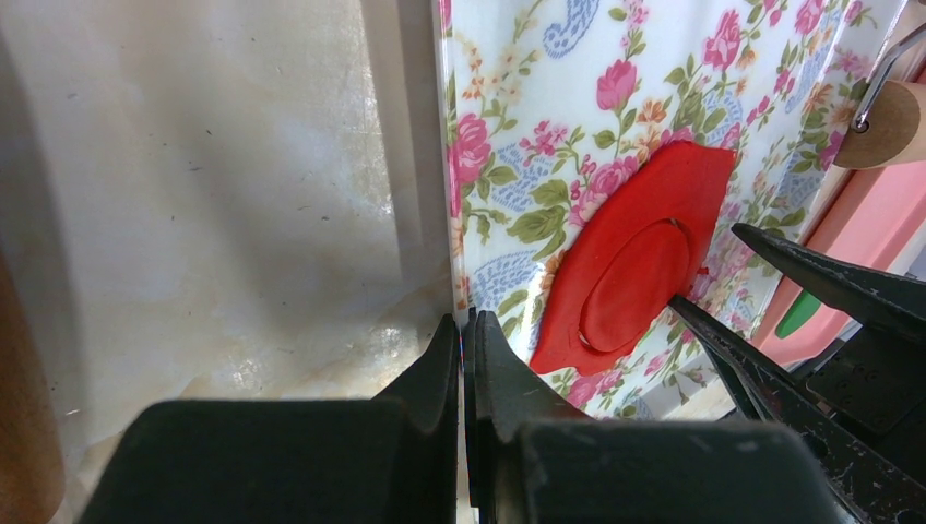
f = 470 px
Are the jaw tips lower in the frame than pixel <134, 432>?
no
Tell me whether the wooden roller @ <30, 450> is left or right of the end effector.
left
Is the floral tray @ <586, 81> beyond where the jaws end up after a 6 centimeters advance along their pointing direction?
no
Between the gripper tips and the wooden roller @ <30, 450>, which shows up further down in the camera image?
the wooden roller @ <30, 450>
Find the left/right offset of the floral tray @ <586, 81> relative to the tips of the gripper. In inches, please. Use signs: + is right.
1.3
